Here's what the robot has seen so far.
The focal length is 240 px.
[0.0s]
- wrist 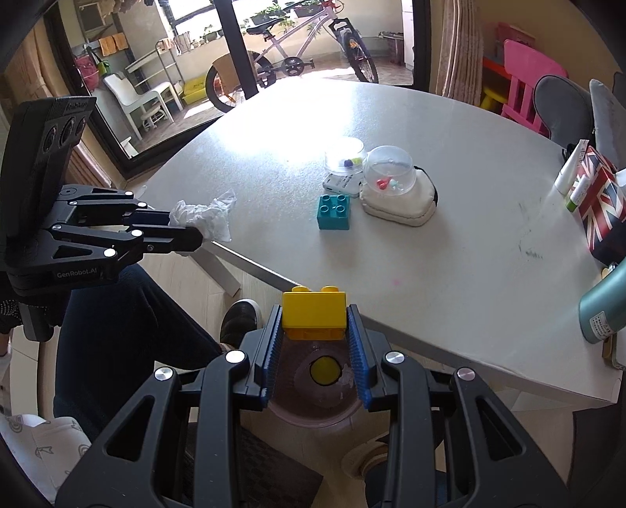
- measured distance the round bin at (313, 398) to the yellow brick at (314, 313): 0.52 metres.
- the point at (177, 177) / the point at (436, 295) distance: 0.43 metres.
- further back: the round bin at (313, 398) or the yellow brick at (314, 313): The round bin.
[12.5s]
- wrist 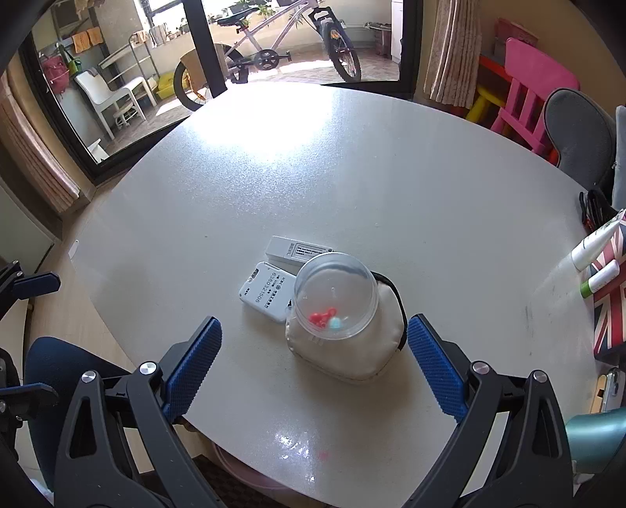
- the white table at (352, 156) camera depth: 0.27 metres.
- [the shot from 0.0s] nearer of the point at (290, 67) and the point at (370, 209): The point at (370, 209).
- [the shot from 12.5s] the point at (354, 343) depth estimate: 0.15 metres.
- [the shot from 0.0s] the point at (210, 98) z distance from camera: 1.32 metres.
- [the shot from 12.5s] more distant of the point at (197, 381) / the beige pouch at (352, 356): The beige pouch at (352, 356).
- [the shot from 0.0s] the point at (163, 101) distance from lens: 1.84 metres.
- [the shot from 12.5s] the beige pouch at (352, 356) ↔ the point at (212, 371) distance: 0.11 metres.
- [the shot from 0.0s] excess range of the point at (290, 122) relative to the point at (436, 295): 0.21 metres.
